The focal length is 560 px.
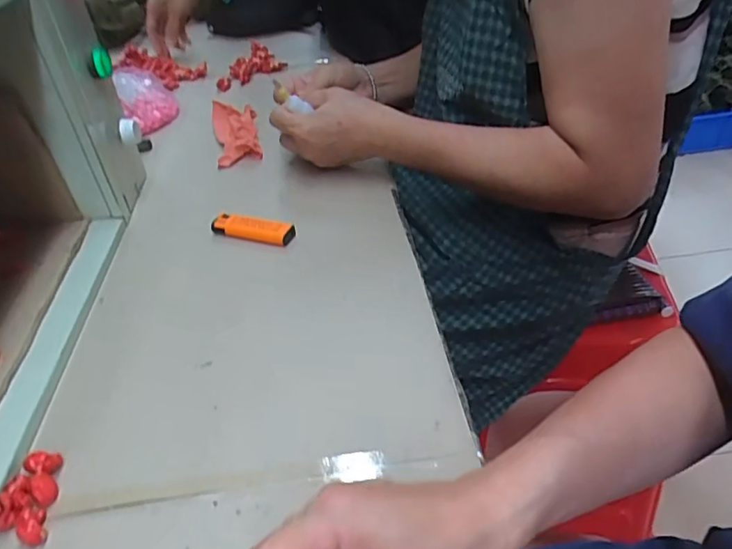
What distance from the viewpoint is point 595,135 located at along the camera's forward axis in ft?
1.543

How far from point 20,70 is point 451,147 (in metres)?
0.367

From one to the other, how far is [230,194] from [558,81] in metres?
0.333

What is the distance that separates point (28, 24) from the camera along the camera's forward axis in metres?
0.437

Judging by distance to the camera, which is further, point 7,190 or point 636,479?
point 7,190

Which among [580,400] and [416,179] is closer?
[580,400]

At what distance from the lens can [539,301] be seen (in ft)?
2.136

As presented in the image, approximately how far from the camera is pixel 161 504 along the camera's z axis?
32.4 cm

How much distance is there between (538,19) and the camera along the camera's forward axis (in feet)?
1.505

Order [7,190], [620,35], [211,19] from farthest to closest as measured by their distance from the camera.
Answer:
1. [211,19]
2. [7,190]
3. [620,35]

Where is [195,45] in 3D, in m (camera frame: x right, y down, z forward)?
(-0.298, -0.399, 0.974)

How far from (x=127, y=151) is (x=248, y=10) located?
579 millimetres

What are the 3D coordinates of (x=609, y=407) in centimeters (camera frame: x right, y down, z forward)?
(13.6, 7.4, 31.2)

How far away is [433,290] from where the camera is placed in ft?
2.176

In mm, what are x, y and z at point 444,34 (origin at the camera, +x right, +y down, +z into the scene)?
(86, -261, 606)

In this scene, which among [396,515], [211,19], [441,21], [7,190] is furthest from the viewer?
[211,19]

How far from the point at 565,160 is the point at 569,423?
0.849ft

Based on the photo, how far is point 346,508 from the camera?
24.1 cm

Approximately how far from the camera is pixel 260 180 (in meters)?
0.602

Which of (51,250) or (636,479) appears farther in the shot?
(51,250)

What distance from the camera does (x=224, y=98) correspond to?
82.9 cm

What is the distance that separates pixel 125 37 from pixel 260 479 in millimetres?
969

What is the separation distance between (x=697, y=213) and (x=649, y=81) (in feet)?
4.335
